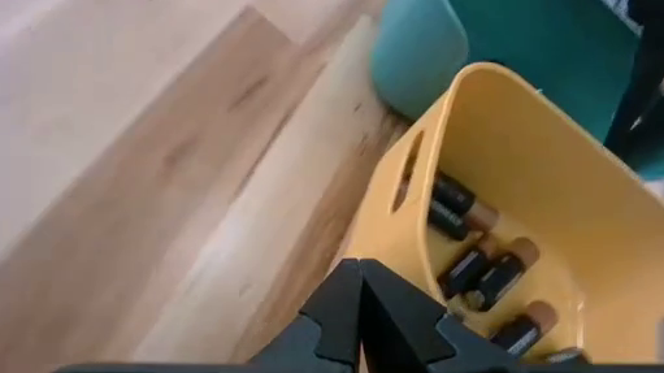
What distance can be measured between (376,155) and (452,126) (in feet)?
0.12

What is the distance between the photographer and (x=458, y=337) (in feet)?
0.22

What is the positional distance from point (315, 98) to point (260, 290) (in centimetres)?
8.9

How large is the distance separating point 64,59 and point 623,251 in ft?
0.81

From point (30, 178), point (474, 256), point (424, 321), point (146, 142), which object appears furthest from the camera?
point (474, 256)

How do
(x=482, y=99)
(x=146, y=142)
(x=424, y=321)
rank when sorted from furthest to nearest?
(x=482, y=99)
(x=146, y=142)
(x=424, y=321)

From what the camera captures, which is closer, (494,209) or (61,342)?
(61,342)

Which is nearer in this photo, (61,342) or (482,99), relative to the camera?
(61,342)

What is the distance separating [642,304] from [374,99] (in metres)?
0.16

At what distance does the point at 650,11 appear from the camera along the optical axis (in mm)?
188

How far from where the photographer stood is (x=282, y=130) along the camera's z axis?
17.4 cm

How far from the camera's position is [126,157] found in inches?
5.47

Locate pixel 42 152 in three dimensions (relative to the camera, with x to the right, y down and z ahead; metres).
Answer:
(-0.089, -0.010, 0.127)

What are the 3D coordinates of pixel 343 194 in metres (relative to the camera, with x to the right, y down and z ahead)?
(0.005, 0.003, 0.178)

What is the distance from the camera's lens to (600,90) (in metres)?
0.25

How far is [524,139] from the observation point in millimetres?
179

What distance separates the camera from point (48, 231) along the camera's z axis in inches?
4.74

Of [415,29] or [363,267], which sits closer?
[363,267]

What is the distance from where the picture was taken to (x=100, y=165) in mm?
134

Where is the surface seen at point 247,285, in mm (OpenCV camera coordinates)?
(-29, 34, 144)

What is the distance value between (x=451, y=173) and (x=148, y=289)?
0.14 m

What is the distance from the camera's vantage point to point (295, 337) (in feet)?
0.21

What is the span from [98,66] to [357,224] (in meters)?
0.11
